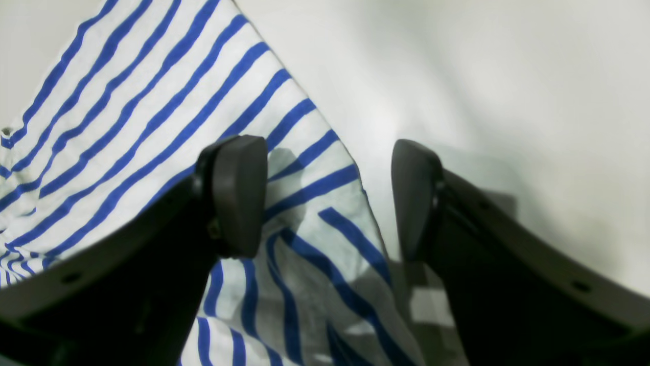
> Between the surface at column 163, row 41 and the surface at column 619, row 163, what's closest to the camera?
surface at column 619, row 163
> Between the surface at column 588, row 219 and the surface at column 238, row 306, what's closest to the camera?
surface at column 588, row 219
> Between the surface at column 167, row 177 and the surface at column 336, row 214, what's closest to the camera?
surface at column 336, row 214
